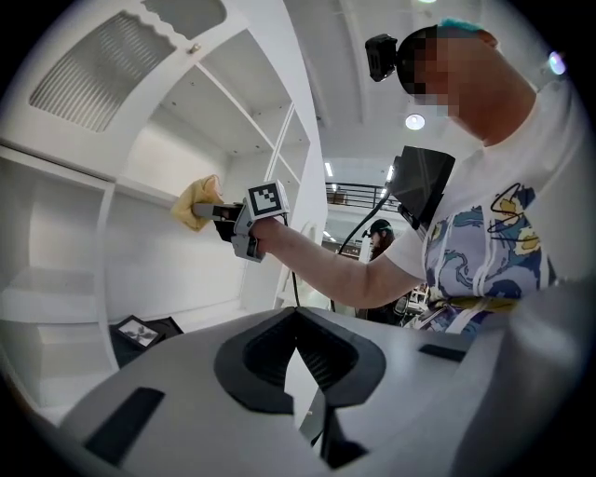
How much distance separates the camera from the cloth near (193,201) (cm)? Round it. Leave out the unit. 25
How far from the camera would you say point (193,312) is (cm)? Round it. Leave out the unit. 52
Guess how far point (370,123) is from the lens. Measure in cm. Round it. Leave out the unit. 336
